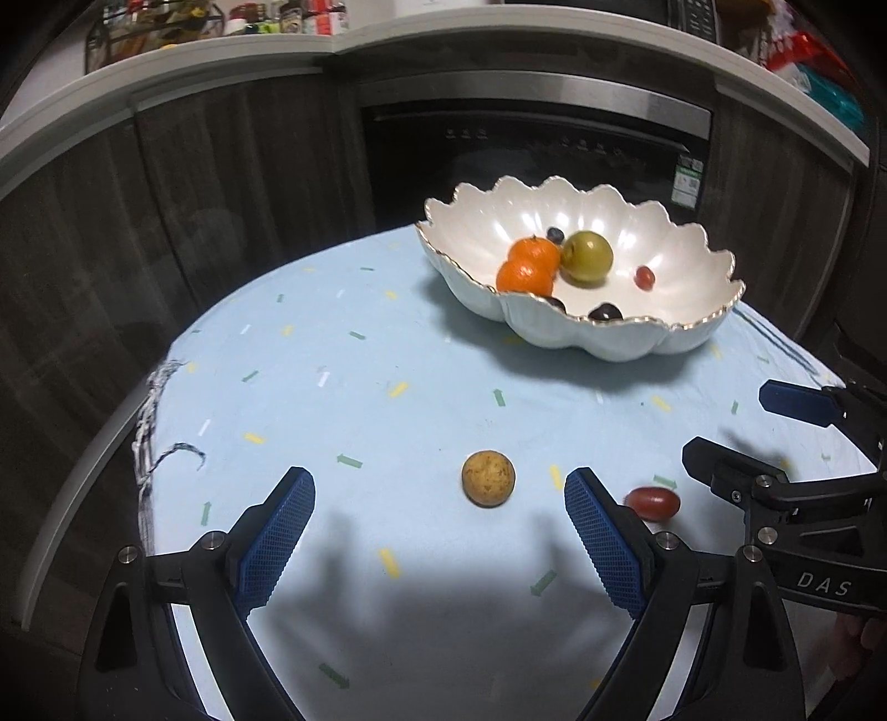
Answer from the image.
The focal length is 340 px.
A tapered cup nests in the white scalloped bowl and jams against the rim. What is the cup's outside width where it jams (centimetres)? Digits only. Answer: 27.0
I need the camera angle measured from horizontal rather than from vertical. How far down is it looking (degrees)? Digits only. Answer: 43
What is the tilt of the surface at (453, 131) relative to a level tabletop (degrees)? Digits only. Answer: 88
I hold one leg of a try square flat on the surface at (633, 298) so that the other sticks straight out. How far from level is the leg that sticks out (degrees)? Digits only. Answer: 85
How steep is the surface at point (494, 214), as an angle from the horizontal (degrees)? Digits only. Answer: 49
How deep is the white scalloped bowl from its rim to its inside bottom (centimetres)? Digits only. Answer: 6.0
